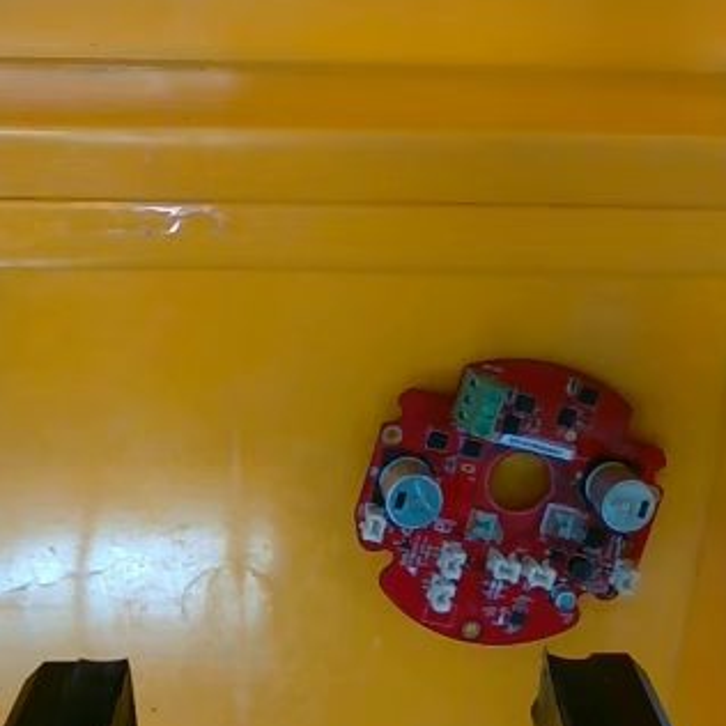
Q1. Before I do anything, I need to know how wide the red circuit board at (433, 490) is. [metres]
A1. Looks like 0.089 metres.

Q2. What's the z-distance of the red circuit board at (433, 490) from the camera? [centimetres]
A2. 25.2 centimetres.

